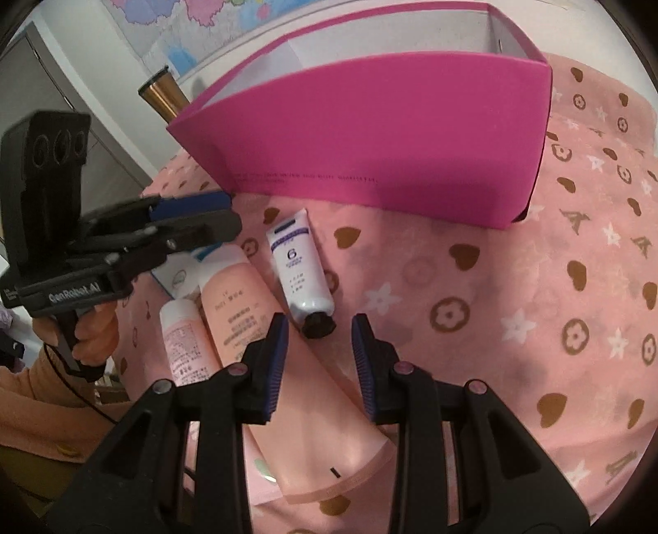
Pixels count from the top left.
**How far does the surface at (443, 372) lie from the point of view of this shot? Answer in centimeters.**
About 10.2cm.

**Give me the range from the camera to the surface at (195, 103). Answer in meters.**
0.211m or so.

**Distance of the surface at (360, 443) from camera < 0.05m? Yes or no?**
No.

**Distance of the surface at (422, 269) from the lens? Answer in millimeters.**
136mm from the camera.

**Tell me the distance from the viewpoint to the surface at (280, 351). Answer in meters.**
That's 0.092m.

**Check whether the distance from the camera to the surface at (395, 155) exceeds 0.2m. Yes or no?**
No.

